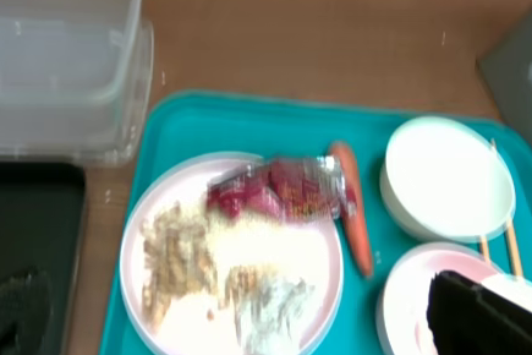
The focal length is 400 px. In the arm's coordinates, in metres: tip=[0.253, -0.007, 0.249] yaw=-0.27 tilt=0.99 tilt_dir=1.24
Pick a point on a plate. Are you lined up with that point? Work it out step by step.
Plate: at (192, 338)
Spot straight below the gripper: (206, 348)
Gap right in the image: about -0.012 m
Gap up in the image: about 0.007 m
Image right, in the arm's axes = (cos(yaw), sin(yaw)) = (cos(-0.27), sin(-0.27)) = (0.964, -0.267)
Image up, in the arm's axes = (-sin(yaw), cos(yaw)) = (0.267, 0.964)
Move = gap right * image right + gap up * image up = -0.012 * (0.964, -0.267) + 0.007 * (0.267, 0.964) = (-0.010, 0.010) m
Goal = tip + move = (0.253, -0.007) + (-0.010, 0.010) = (0.243, 0.003) m
Distance to move = sqrt((-0.010)^2 + 0.010^2) = 0.014 m
Lined up (within 0.02 m)? 0.014 < 0.02, so yes
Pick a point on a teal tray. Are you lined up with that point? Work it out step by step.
Teal tray: at (203, 123)
Spot straight below the gripper: (206, 348)
Gap right in the image: about -0.015 m
Gap up in the image: about 0.212 m
Image right, in the arm's axes = (cos(yaw), sin(yaw)) = (cos(-0.27), sin(-0.27)) = (0.964, -0.267)
Image up, in the arm's axes = (-sin(yaw), cos(yaw)) = (0.267, 0.964)
Move = gap right * image right + gap up * image up = -0.015 * (0.964, -0.267) + 0.212 * (0.267, 0.964) = (0.042, 0.208) m
Goal = tip + move = (0.253, -0.007) + (0.042, 0.208) = (0.295, 0.201) m
Distance to move = sqrt(0.042^2 + 0.208^2) = 0.212 m
Lined up (within 0.02 m)? 0.212 >= 0.02, so no
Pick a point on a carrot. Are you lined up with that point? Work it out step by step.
Carrot: at (355, 227)
Spot straight below the gripper: (206, 348)
Gap right in the image: about 0.127 m
Gap up in the image: about 0.099 m
Image right, in the arm's axes = (cos(yaw), sin(yaw)) = (cos(-0.27), sin(-0.27)) = (0.964, -0.267)
Image up, in the arm's axes = (-sin(yaw), cos(yaw)) = (0.267, 0.964)
Move = gap right * image right + gap up * image up = 0.127 * (0.964, -0.267) + 0.099 * (0.267, 0.964) = (0.149, 0.062) m
Goal = tip + move = (0.253, -0.007) + (0.149, 0.062) = (0.402, 0.055) m
Distance to move = sqrt(0.149^2 + 0.062^2) = 0.161 m
Lined up (within 0.02 m)? 0.161 >= 0.02, so no
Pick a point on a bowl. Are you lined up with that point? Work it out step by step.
Bowl: at (448, 185)
Spot straight below the gripper: (206, 348)
Gap right in the image: about 0.210 m
Gap up in the image: about 0.133 m
Image right, in the arm's axes = (cos(yaw), sin(yaw)) = (cos(-0.27), sin(-0.27)) = (0.964, -0.267)
Image up, in the arm's axes = (-sin(yaw), cos(yaw)) = (0.267, 0.964)
Move = gap right * image right + gap up * image up = 0.210 * (0.964, -0.267) + 0.133 * (0.267, 0.964) = (0.238, 0.072) m
Goal = tip + move = (0.253, -0.007) + (0.238, 0.072) = (0.491, 0.065) m
Distance to move = sqrt(0.238^2 + 0.072^2) = 0.249 m
Lined up (within 0.02 m)? 0.249 >= 0.02, so no
